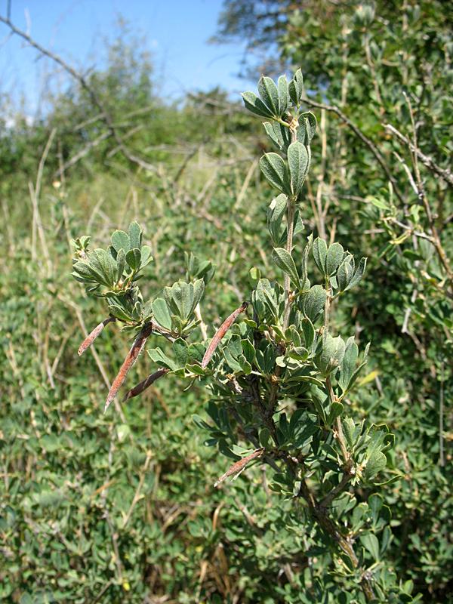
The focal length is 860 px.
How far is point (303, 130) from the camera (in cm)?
30.0
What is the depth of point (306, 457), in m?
0.332
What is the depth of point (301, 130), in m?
0.300
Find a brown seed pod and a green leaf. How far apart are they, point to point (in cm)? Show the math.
Brown seed pod: at (128, 362), depth ≈ 30.1 cm
Green leaf: at (348, 363), depth ≈ 30.8 cm
Offset across the image ≈ 7.8 cm
Depth offset = 30.8 − 30.1 = 0.7 cm
Straight-line distance = √(offset across the image² + depth offset²) = √(7.8² + 0.7²) = 7.8 cm
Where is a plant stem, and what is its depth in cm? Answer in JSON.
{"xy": [289, 232], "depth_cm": 30.2}
